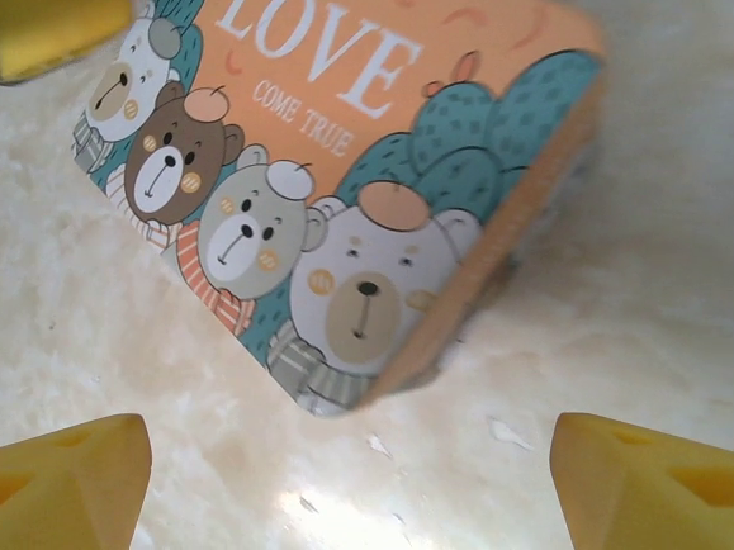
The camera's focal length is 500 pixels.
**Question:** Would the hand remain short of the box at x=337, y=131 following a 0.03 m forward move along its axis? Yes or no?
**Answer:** yes

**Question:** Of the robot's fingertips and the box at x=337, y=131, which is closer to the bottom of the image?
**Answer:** the robot's fingertips

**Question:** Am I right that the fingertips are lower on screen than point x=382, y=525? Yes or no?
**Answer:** no

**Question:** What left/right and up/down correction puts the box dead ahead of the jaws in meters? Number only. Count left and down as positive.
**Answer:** [0.00, -0.04]

